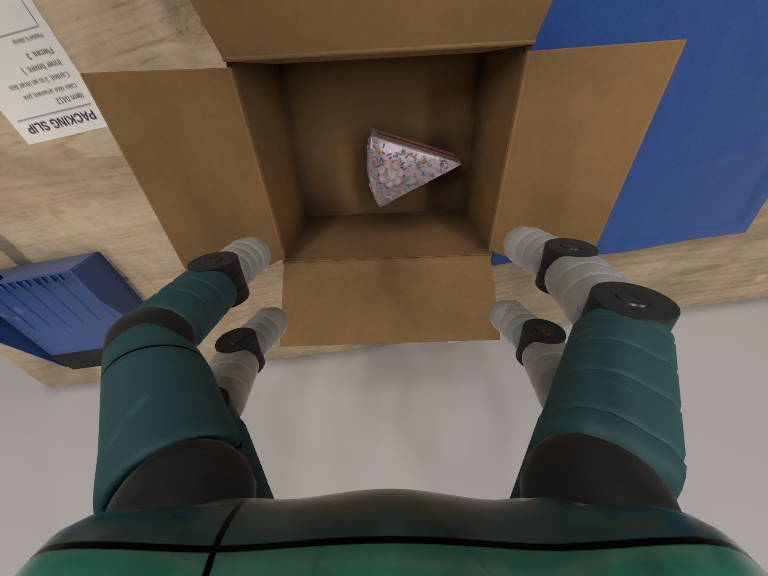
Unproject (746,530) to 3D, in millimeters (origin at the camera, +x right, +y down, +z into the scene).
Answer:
(330, 221, 266)

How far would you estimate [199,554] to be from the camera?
0.029 metres

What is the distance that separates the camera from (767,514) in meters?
0.272

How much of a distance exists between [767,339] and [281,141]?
26.52 inches

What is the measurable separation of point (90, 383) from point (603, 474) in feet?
2.774

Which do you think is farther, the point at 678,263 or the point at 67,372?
the point at 67,372

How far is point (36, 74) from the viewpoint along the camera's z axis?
0.284m

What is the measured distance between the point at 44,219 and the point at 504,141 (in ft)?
1.802

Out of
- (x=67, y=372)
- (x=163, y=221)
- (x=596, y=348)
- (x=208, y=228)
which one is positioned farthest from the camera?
(x=67, y=372)

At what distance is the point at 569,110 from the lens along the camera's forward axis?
0.609 ft

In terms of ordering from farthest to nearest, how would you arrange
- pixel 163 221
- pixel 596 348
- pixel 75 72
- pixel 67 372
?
pixel 67 372 > pixel 75 72 > pixel 163 221 > pixel 596 348

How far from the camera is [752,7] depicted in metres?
0.254

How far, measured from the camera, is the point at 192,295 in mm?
84

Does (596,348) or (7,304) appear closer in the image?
(596,348)

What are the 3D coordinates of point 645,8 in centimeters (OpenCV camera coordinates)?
(22.8, -24.3, 25.4)

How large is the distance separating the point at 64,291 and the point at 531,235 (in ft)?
2.066

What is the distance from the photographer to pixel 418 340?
25.8 cm

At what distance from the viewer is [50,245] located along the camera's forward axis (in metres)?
0.397

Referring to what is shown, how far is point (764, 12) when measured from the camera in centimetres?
25.6

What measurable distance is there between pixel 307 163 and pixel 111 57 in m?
0.196

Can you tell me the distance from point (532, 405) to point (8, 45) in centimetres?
67.8

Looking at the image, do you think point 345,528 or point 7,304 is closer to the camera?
point 345,528

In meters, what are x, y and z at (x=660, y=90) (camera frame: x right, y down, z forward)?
(0.147, -0.105, 0.155)
